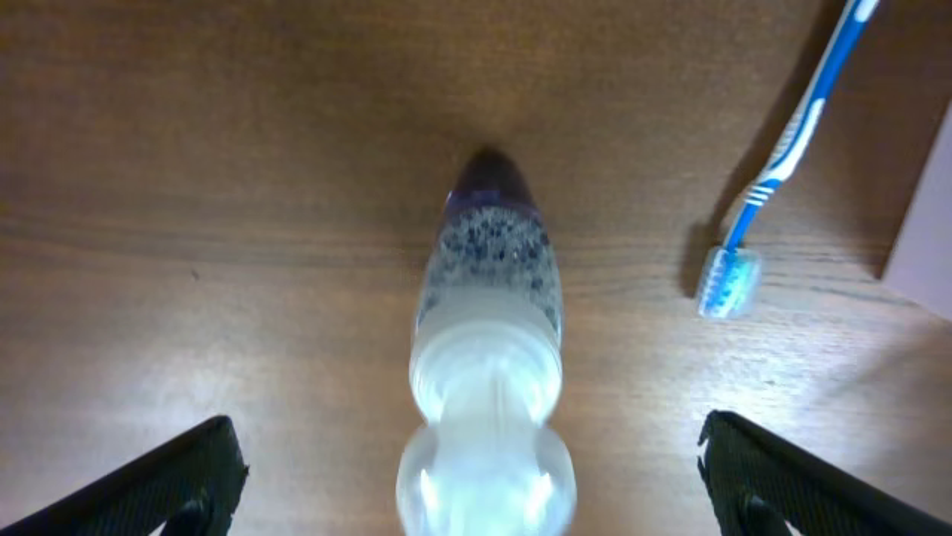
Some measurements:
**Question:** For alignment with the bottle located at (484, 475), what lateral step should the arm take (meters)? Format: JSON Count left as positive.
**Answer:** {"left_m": -0.002}

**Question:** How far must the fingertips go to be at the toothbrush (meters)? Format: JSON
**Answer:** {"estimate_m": 0.190}

